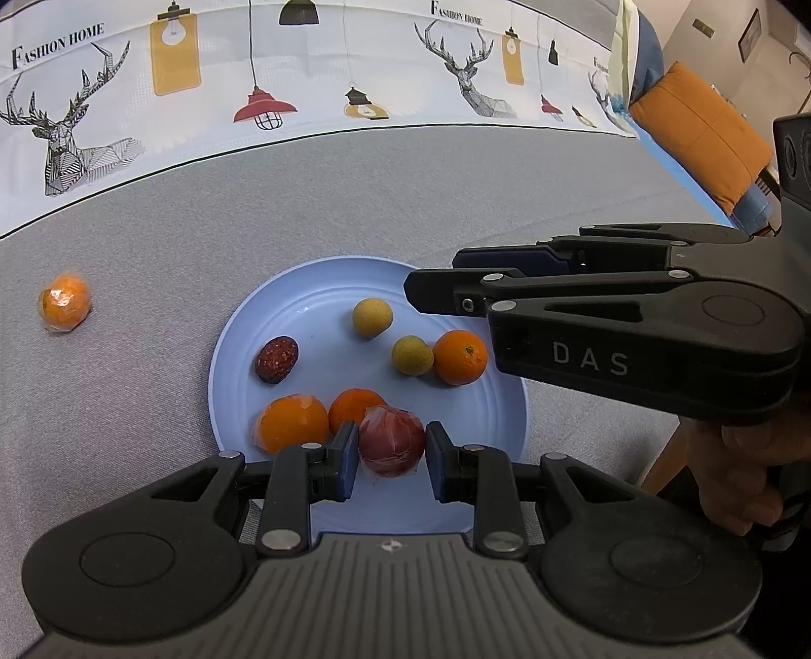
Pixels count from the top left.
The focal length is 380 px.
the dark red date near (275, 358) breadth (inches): 1
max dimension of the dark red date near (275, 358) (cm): 3
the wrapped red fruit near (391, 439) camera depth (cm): 14
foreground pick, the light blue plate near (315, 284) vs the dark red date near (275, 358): dark red date
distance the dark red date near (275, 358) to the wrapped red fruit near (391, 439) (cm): 11
